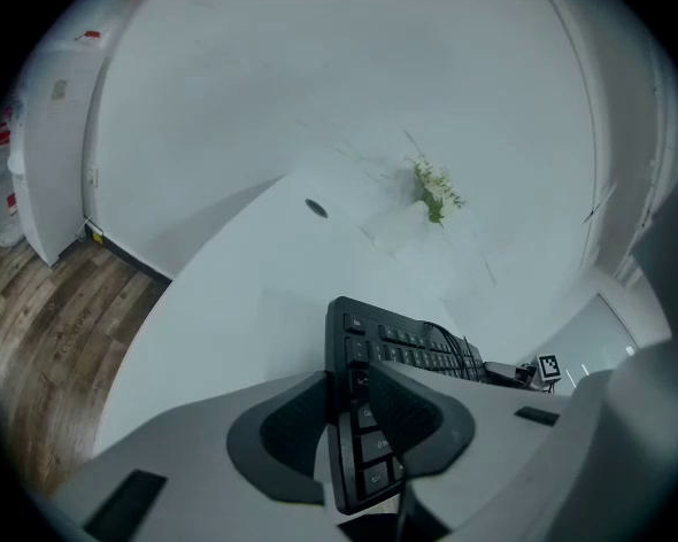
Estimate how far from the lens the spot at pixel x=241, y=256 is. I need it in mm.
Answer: The spot at pixel x=241, y=256 sits about 181 mm away.
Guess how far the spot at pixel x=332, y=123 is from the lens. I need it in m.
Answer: About 0.385 m from the camera.
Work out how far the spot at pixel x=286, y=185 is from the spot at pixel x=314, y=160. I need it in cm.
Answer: That's roughly 13.0 cm.
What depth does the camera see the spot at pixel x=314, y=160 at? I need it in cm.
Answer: Roughly 44.0 cm.
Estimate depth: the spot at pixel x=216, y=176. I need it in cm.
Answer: 42.2 cm.
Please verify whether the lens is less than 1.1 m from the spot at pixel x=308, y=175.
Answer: yes
